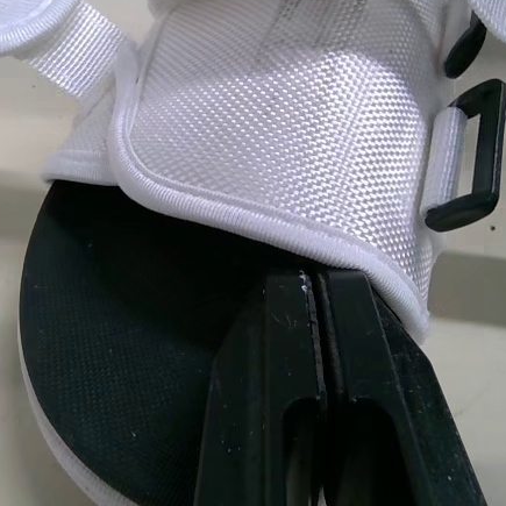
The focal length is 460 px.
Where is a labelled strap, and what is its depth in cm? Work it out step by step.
Position in the image: (76, 58)
Opposite edges: (49, 78), (113, 23)
Size in pixels = √((113 - 49)² + (78 - 23)²) = 84 px
Physical size ≈ 2.3 cm
Depth = focal length · physical size / size in pixels = 460 · 2.3 / 84 = 12.6 cm
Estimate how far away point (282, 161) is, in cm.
8.4
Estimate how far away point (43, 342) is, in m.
0.096
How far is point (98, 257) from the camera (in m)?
0.109
